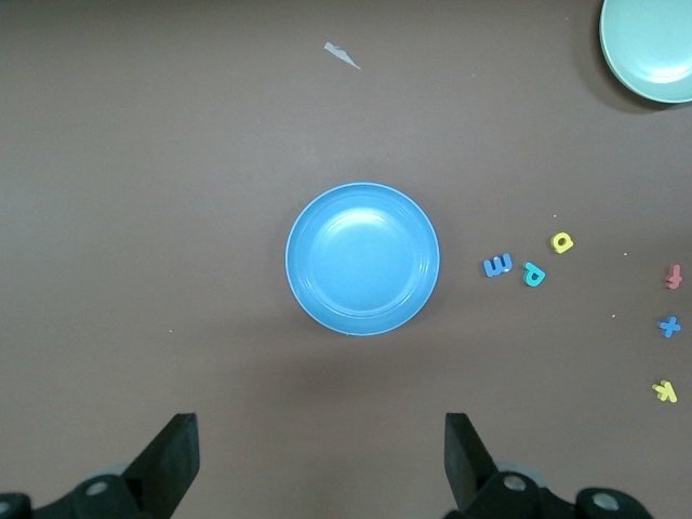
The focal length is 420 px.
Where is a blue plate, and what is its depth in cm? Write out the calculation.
Location: (361, 248)
Edges: (285, 258), (439, 258)
Span in the image = 439 - 285 = 154 px
True span: about 19.7 cm
Depth = focal length * true span / span in the image = 420 * 19.7 / 154 = 53.7 cm
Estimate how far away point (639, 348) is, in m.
0.583
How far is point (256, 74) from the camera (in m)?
0.537
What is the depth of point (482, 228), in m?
0.562
